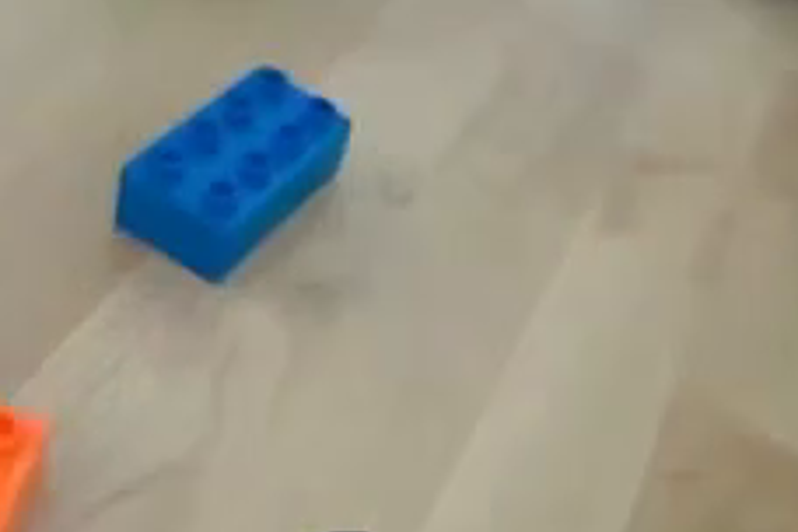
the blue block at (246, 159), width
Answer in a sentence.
I'd say 34 millimetres.
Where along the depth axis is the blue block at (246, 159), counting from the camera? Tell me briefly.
Maybe 291 millimetres.
